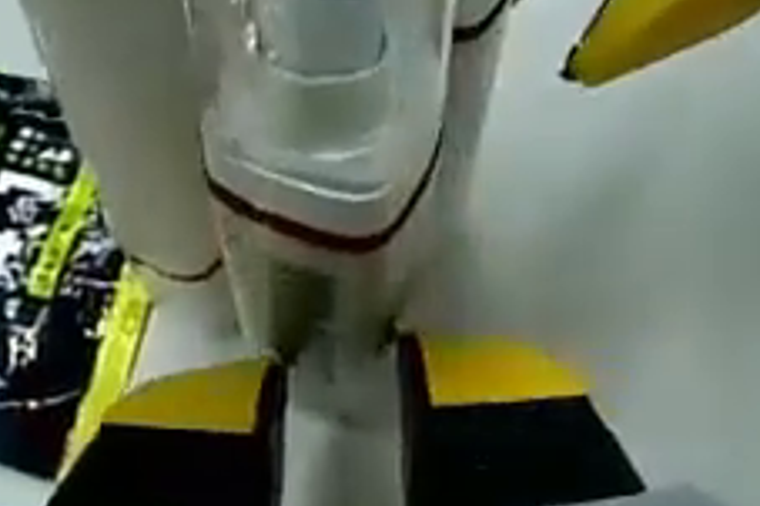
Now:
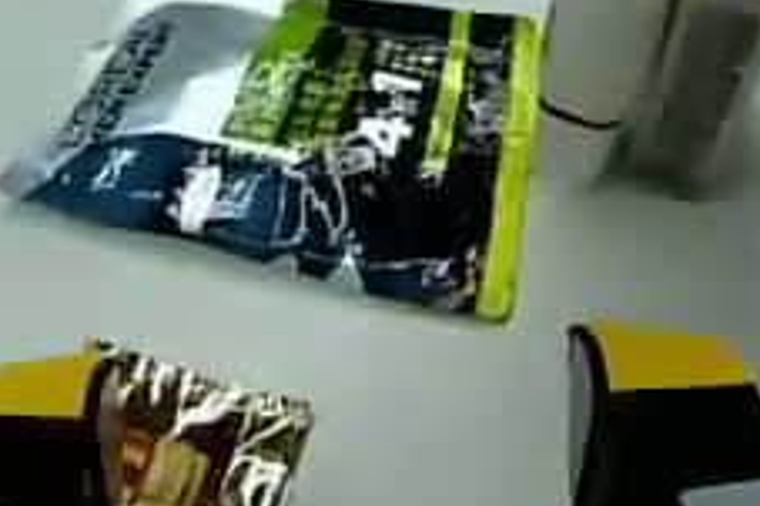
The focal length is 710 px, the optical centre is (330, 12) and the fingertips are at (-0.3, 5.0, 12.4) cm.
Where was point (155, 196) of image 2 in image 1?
out of view
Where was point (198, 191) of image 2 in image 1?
out of view
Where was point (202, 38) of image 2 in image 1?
out of view
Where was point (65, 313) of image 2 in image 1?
out of view
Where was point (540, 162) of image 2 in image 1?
[156, 294]
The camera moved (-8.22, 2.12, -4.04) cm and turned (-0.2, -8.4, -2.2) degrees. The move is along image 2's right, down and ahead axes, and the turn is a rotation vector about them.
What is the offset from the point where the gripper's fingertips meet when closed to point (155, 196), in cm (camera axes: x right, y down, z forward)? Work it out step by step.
In image 1: out of view, so can't triangulate
Depth by eye ≈ 20.3 cm
Right of the camera ≈ -5.2 cm
Down from the camera ≈ 5.5 cm
Offset = (right, down, depth) − fingertips = (-5.2, 5.5, 20.3) − (-0.3, 5.0, 12.4) = (-4.9, 0.5, 7.9) cm
Would closing now pinch that exact spot? no
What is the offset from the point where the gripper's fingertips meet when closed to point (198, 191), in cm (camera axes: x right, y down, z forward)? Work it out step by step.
In image 1: out of view, so can't triangulate
Depth by eye ≈ 20.3 cm
Right of the camera ≈ -3.9 cm
Down from the camera ≈ 5.3 cm
Offset = (right, down, depth) − fingertips = (-3.9, 5.3, 20.3) − (-0.3, 5.0, 12.4) = (-3.6, 0.3, 7.9) cm
Would closing now pinch that exact spot? no
